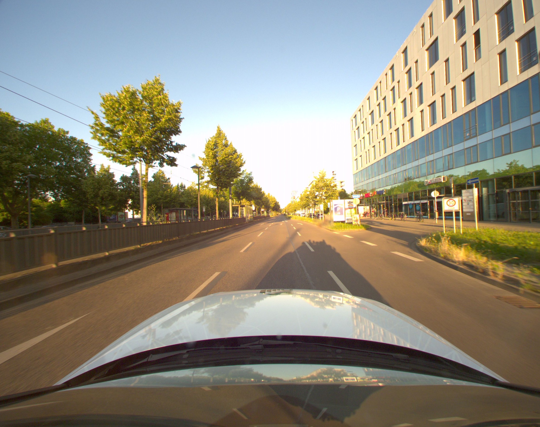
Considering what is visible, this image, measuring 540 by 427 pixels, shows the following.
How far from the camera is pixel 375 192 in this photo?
3972 centimetres

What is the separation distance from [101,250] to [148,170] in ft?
14.6

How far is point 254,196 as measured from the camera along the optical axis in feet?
123

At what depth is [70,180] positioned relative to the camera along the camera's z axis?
28672 millimetres

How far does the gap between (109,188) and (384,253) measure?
2338 cm

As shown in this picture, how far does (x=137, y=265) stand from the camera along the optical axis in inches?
249

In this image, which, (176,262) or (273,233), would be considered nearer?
(176,262)

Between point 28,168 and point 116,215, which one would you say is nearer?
point 28,168

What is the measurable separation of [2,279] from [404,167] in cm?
3727

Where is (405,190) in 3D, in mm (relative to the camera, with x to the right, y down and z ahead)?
(19947, -3344, 30660)

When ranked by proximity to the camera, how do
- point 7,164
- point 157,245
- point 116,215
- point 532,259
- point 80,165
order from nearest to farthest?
1. point 532,259
2. point 157,245
3. point 7,164
4. point 80,165
5. point 116,215

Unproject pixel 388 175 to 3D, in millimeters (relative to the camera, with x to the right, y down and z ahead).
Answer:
(20012, -6439, 35340)

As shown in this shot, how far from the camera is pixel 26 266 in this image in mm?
4347

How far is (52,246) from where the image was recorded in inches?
190

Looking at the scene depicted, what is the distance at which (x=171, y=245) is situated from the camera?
942 cm

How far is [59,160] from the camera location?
26.7 metres

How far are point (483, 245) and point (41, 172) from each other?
3895 cm

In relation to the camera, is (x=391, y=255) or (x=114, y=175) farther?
(x=114, y=175)

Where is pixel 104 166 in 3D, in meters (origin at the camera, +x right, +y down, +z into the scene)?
(-16.52, -4.41, 19.66)

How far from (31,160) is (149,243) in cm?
2546

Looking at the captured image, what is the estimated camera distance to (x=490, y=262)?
481 cm

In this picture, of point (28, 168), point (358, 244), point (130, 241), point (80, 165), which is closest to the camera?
point (130, 241)

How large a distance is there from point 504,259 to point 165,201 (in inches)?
1272
